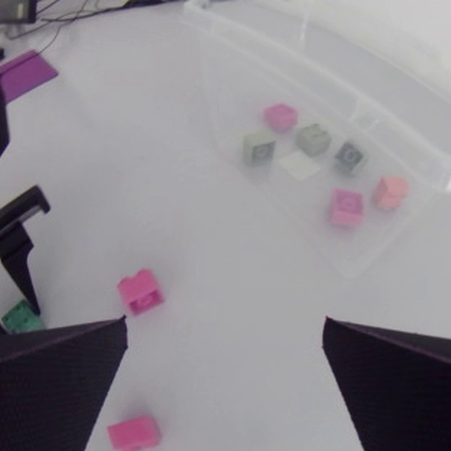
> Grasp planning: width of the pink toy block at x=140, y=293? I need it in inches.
1.3 in
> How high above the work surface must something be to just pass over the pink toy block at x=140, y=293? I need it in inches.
1.2 in
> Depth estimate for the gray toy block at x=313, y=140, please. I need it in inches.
8.6 in
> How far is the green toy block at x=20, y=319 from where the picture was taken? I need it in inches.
9.6 in
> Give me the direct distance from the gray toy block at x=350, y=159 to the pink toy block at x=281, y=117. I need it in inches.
2.7 in
